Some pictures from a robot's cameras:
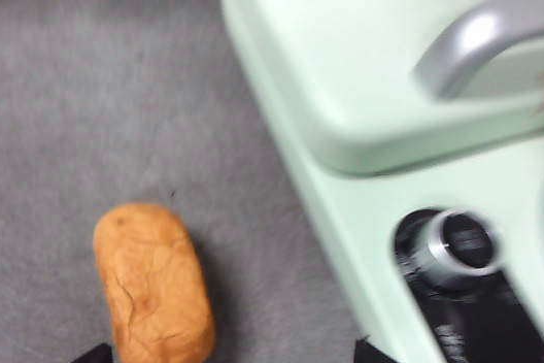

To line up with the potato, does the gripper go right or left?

left

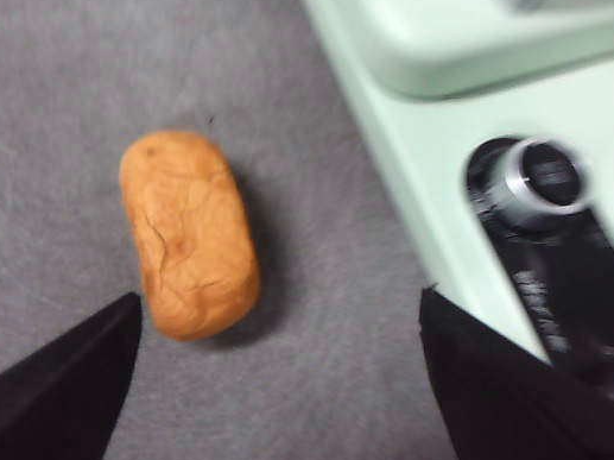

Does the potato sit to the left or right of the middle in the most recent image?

left

